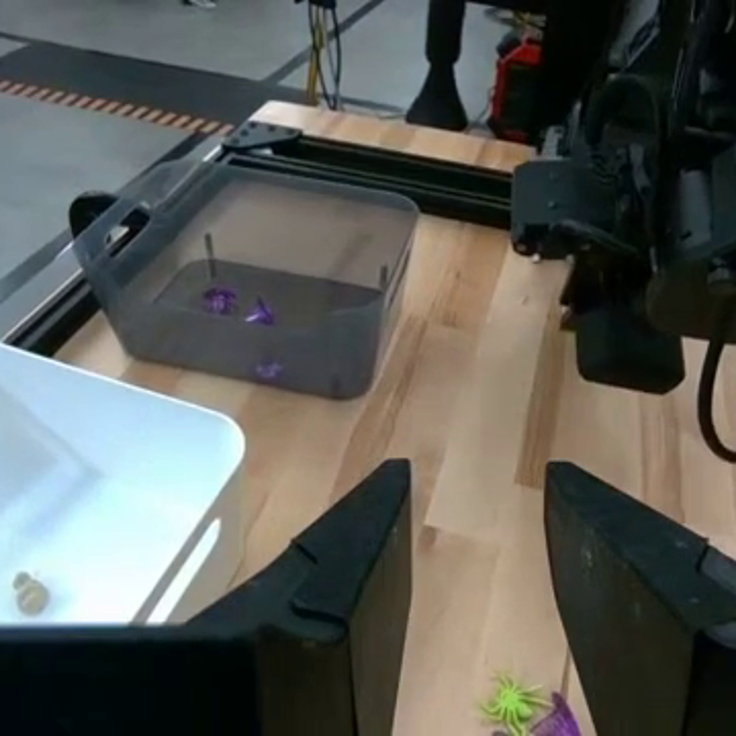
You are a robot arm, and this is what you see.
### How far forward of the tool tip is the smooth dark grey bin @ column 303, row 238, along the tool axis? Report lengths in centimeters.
Close to 43.5 cm.

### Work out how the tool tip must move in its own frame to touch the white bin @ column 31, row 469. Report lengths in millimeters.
It's 227 mm to the left, 118 mm down and 227 mm forward in the gripper's frame.

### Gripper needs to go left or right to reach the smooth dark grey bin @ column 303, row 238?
The smooth dark grey bin @ column 303, row 238? left.

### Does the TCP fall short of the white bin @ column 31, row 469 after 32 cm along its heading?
no

